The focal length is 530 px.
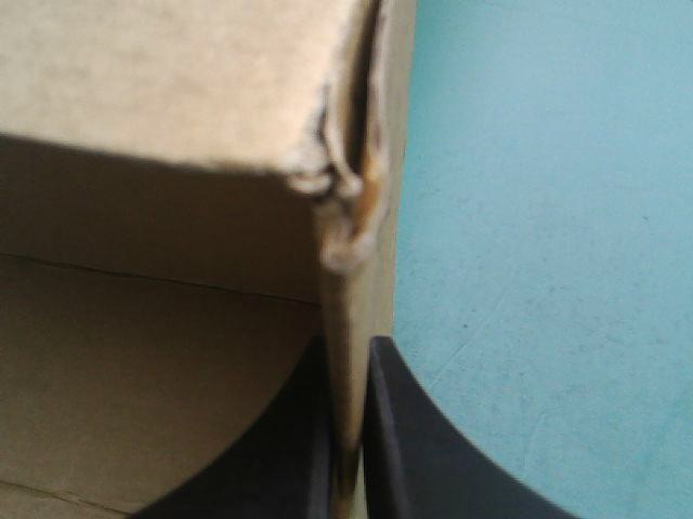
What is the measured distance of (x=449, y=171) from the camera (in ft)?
1.004

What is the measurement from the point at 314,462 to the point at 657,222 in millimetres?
273

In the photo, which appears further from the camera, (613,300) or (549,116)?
(549,116)

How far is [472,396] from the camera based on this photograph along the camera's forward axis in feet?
0.773

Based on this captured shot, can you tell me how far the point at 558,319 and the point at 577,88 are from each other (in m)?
0.164

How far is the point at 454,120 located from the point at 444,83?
3.3cm

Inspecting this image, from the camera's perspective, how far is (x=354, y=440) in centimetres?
9.9

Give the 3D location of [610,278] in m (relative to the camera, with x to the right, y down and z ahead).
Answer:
(0.131, 0.022, 0.267)

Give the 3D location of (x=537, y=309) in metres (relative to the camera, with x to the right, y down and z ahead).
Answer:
(0.092, 0.036, 0.258)

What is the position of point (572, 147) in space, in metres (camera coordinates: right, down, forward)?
(0.132, -0.051, 0.314)

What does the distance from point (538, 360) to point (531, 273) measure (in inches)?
1.80

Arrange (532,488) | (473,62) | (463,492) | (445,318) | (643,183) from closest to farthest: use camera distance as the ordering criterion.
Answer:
1. (463,492)
2. (532,488)
3. (445,318)
4. (643,183)
5. (473,62)

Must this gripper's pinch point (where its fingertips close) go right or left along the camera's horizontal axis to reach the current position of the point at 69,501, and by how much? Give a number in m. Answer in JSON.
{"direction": "left", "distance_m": 0.107}

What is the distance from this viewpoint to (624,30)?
0.369 meters

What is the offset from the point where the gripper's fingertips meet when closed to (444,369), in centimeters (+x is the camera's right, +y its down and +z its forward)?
(4.4, 2.9, 12.0)

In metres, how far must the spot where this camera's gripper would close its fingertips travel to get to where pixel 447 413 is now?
0.126

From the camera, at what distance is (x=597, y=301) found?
260 millimetres

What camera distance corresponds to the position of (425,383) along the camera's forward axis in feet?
0.783

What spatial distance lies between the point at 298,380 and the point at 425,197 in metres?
0.211

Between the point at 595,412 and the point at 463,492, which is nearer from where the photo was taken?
the point at 463,492

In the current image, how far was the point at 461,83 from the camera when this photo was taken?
0.345 m

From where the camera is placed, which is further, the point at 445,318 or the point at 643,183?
the point at 643,183

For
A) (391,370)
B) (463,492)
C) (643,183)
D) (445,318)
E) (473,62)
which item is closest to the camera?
(463,492)

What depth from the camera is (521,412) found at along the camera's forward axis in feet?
0.759

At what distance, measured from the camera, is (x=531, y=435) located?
226 millimetres

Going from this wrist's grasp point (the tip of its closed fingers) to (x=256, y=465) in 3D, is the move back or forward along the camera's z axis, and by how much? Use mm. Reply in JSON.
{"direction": "back", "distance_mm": 51}
